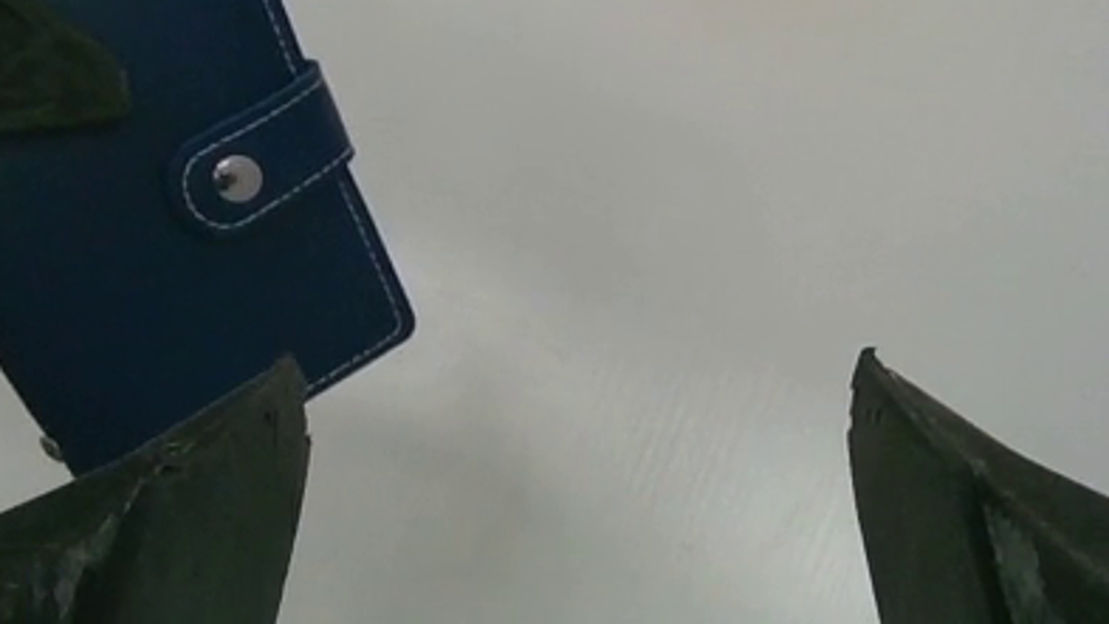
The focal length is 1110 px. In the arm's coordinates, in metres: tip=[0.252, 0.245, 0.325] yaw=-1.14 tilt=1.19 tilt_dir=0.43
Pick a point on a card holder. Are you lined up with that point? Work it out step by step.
Card holder: pixel (139, 261)
Going straight down, the gripper lands at: (595, 548)
Offset right in the picture ≈ -0.087 m
Offset up in the picture ≈ 0.039 m
Picture right, in the arm's axes = (cos(yaw), sin(yaw)) = (cos(-1.14), sin(-1.14)) = (0.418, -0.909)
Picture up, in the arm's axes = (-sin(yaw), cos(yaw)) = (0.909, 0.418)
Move = offset right × picture right + offset up × picture up = -0.087 × (0.418, -0.909) + 0.039 × (0.909, 0.418) = (-0.001, 0.095) m
Target = tip + move = (0.252, 0.245) + (-0.001, 0.095) = (0.251, 0.340) m
Distance to move = √((-0.001)² + 0.095²) = 0.095 m
Lined up (within 0.02 m)? 0.095 ≥ 0.02, so no
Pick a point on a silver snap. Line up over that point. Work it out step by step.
Silver snap: pixel (232, 176)
Going straight down, the gripper lands at: (595, 548)
Offset right in the picture ≈ -0.070 m
Offset up in the picture ≈ 0.055 m
Picture right, in the arm's axes = (cos(yaw), sin(yaw)) = (cos(-1.14), sin(-1.14)) = (0.418, -0.909)
Picture up, in the arm's axes = (-sin(yaw), cos(yaw)) = (0.909, 0.418)
Move = offset right × picture right + offset up × picture up = -0.070 × (0.418, -0.909) + 0.055 × (0.909, 0.418) = (0.021, 0.087) m
Target = tip + move = (0.252, 0.245) + (0.021, 0.087) = (0.273, 0.332) m
Distance to move = √(0.021² + 0.087²) = 0.089 m
Already lined up (within 0.02 m)? 0.089 ≥ 0.02, so no
